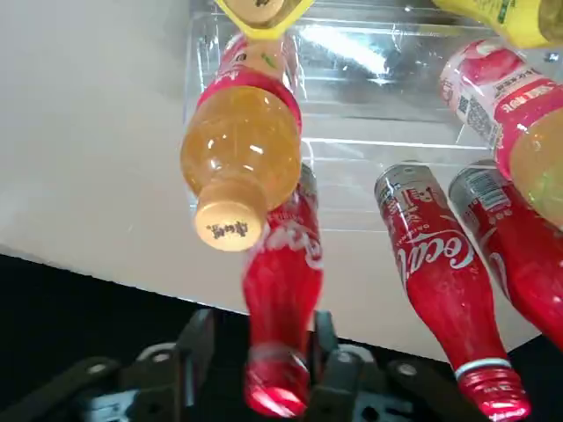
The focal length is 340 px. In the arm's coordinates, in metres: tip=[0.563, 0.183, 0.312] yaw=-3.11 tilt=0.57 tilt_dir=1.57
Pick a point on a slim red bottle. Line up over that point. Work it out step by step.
Slim red bottle: pixel (282, 281)
Spot straight below the gripper: (264, 326)
Error right in the picture ≈ 0.008 m
Error up in the picture ≈ 0.014 m
Picture right, in the arm's axes = (cos(yaw), sin(yaw)) = (cos(-3.11), sin(-3.11)) = (-1.000, -0.032)
Picture up, in the arm's axes = (-sin(yaw), cos(yaw)) = (0.032, -1.000)
Move = error right × picture right + error up × picture up = 0.008 × (-1.000, -0.032) + 0.014 × (0.032, -1.000) = (-0.008, -0.014) m
New position = tip + move = (0.563, 0.183) + (-0.008, -0.014) = (0.555, 0.169) m
Length of the move = √((-0.008)² + (-0.014)²) = 0.016 m
Lined up already (within 0.02 m)? 0.016 < 0.02, so yes
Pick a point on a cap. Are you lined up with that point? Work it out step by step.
Cap: pixel (231, 210)
Spot straight below the gripper: (264, 326)
Error right in the picture ≈ -0.011 m
Error up in the picture ≈ 0.052 m
Picture right, in the arm's axes = (cos(yaw), sin(yaw)) = (cos(-3.11), sin(-3.11)) = (-1.000, -0.032)
Picture up, in the arm's axes = (-sin(yaw), cos(yaw)) = (0.032, -1.000)
Move = error right × picture right + error up × picture up = -0.011 × (-1.000, -0.032) + 0.052 × (0.032, -1.000) = (0.013, -0.052) m
New position = tip + move = (0.563, 0.183) + (0.013, -0.052) = (0.576, 0.131) m
Length of the move = √(0.013² + (-0.052)²) = 0.054 m
Lined up (within 0.02 m)? 0.054 ≥ 0.02, so no
